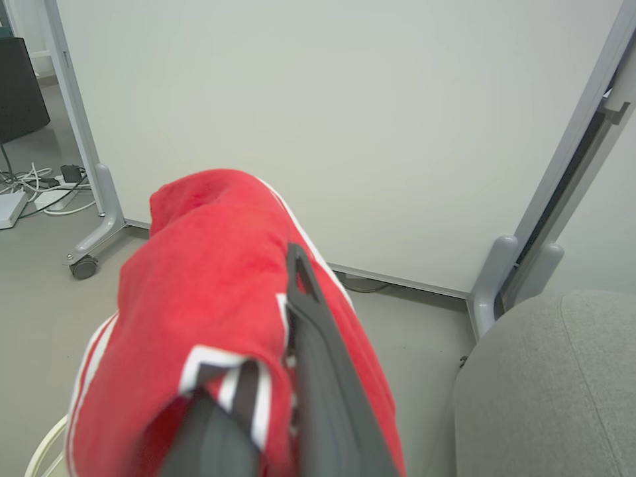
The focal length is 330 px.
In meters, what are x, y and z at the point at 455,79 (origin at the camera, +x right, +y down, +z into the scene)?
(0.217, -0.254, 0.531)

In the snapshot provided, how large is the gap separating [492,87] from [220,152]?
1.698 ft

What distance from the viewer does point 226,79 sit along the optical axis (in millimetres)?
601

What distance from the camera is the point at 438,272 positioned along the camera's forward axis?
747 millimetres

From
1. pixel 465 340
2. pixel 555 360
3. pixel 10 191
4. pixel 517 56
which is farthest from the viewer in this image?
pixel 10 191

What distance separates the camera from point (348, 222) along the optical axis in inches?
28.49

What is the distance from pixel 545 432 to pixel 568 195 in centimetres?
45.8

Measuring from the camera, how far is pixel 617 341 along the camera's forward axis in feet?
1.07

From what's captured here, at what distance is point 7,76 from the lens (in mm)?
1349

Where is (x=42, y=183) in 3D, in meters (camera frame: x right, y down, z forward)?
(-1.046, -0.211, 1.104)

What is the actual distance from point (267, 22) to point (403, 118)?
0.28 meters

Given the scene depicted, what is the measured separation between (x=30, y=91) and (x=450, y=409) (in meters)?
2.22

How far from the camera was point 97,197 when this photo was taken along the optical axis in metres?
0.96

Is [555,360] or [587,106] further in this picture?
[587,106]

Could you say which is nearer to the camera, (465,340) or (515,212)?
(515,212)

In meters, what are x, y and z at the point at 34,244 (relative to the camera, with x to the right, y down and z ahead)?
(-0.845, 0.017, 0.866)

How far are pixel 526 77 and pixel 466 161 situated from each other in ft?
0.49

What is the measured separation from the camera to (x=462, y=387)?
49.0 cm

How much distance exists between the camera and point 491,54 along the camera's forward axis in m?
0.50

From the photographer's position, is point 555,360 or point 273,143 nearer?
point 555,360

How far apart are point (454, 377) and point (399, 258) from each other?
26.1cm

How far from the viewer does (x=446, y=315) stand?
0.81 metres

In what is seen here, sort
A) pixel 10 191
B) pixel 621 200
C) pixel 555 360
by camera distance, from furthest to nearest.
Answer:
1. pixel 10 191
2. pixel 621 200
3. pixel 555 360
